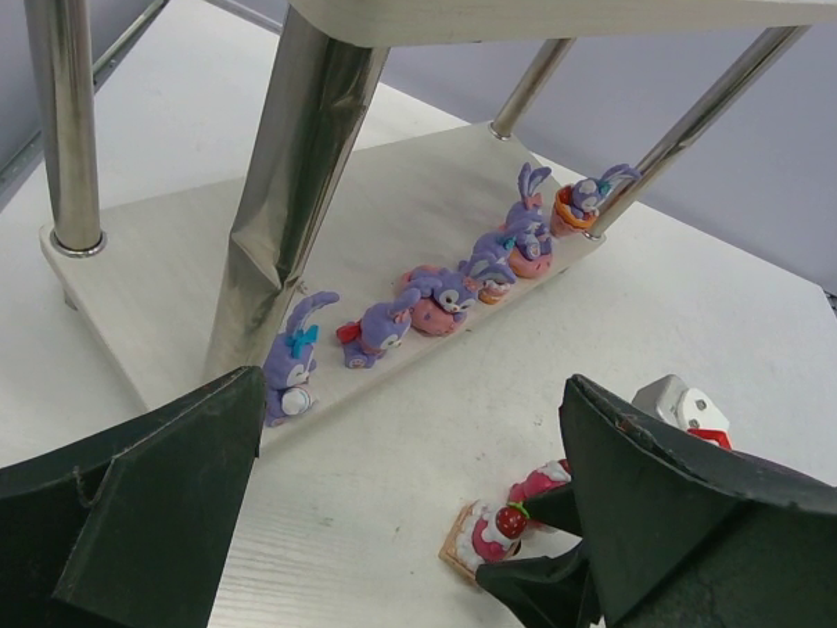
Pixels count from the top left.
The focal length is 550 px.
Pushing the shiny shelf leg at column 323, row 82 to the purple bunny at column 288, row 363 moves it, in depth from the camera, farther
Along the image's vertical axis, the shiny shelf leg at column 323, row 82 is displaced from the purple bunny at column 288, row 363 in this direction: up.
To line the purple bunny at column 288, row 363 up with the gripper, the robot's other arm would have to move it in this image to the right.
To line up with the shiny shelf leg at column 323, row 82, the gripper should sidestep left.
